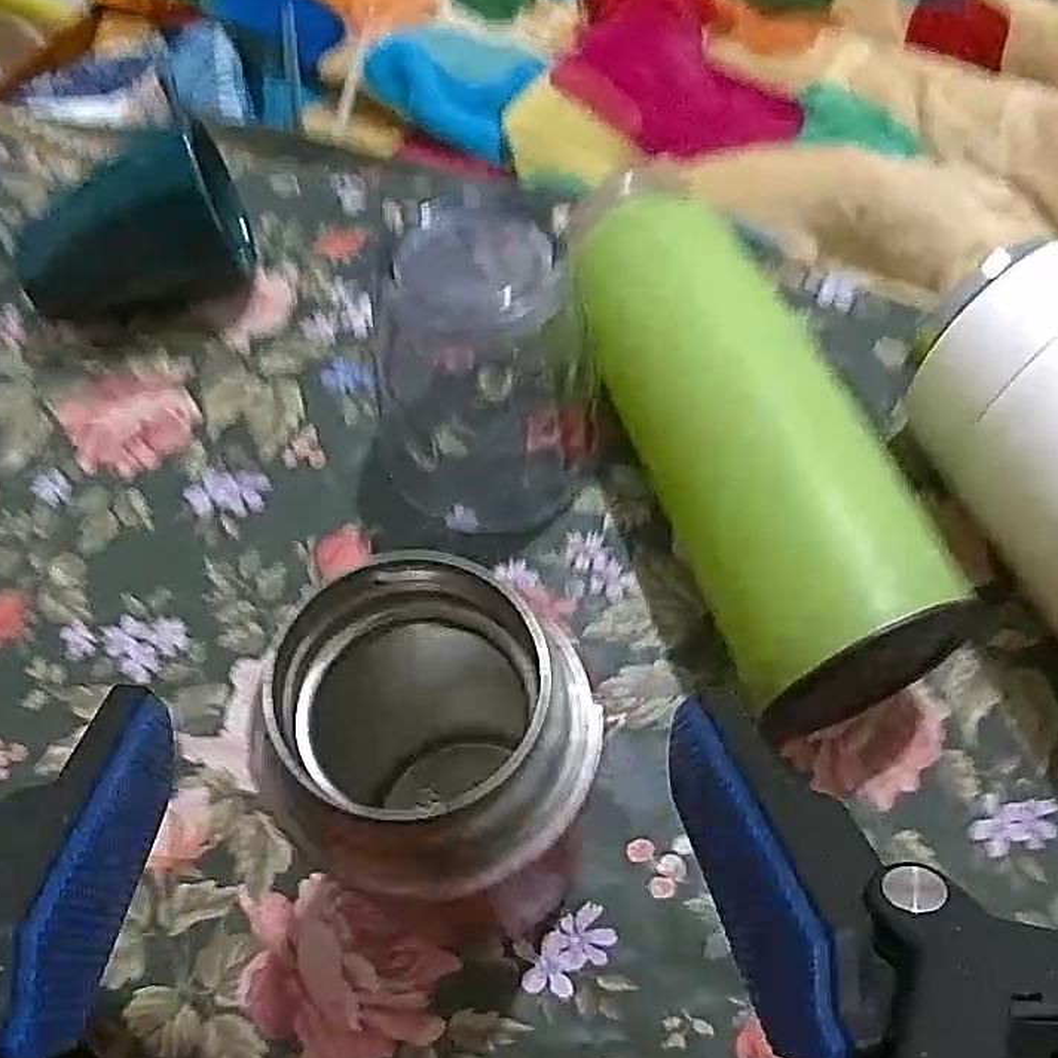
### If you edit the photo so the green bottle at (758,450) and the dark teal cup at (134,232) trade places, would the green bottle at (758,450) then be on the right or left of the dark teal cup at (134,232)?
Left

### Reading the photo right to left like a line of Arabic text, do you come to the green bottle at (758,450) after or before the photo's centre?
Before

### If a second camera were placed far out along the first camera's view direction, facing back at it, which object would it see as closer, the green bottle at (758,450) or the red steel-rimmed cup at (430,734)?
The green bottle

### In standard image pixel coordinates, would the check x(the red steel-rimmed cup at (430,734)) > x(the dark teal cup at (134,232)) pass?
Yes

